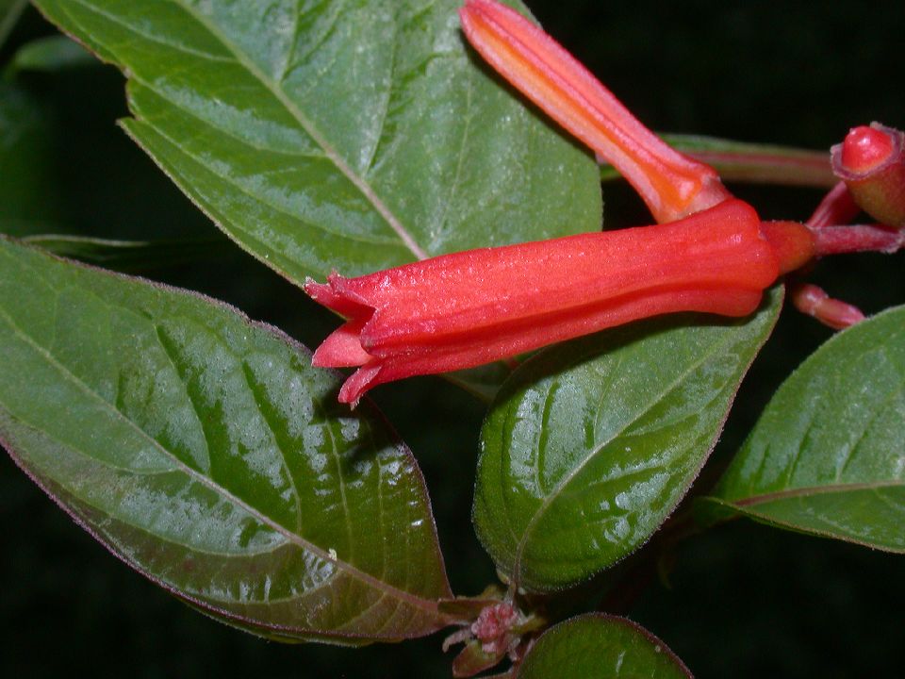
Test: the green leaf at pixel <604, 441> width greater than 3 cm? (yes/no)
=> No
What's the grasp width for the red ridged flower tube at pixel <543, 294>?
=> ~0.6 cm
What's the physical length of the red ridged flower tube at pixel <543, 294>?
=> ~2.9 cm
